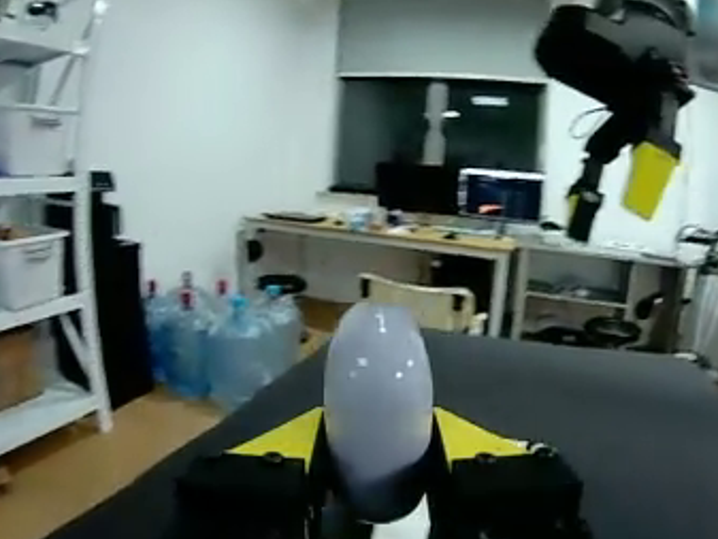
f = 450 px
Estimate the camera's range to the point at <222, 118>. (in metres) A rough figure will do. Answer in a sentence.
In this image, the depth of the point at <222, 118> is roughly 2.5 metres.
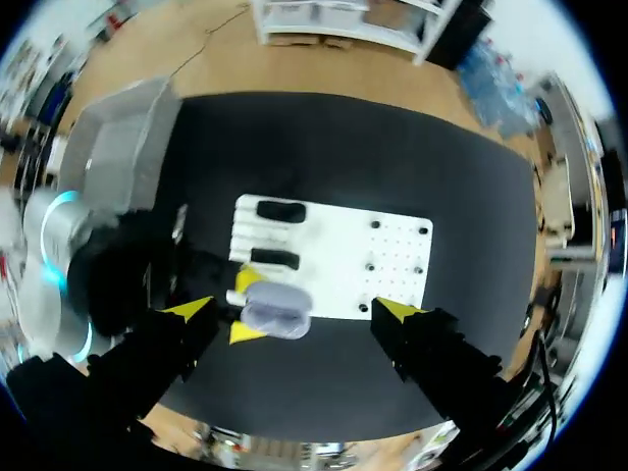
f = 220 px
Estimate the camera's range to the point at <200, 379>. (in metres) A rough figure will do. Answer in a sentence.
In this image, the depth of the point at <200, 379> is roughly 0.3 metres.
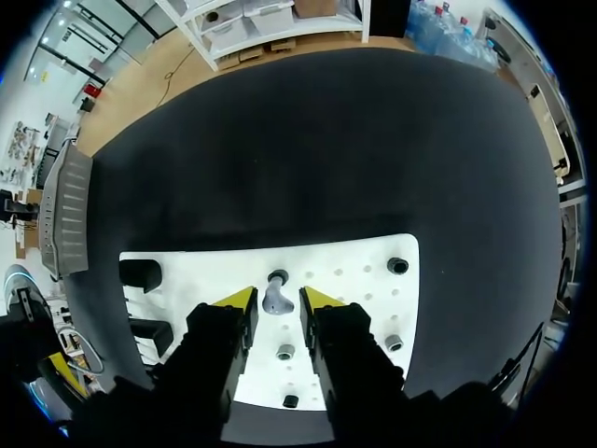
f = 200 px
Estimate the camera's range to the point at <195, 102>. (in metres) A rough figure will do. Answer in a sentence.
In this image, the depth of the point at <195, 102> is roughly 0.2 metres.
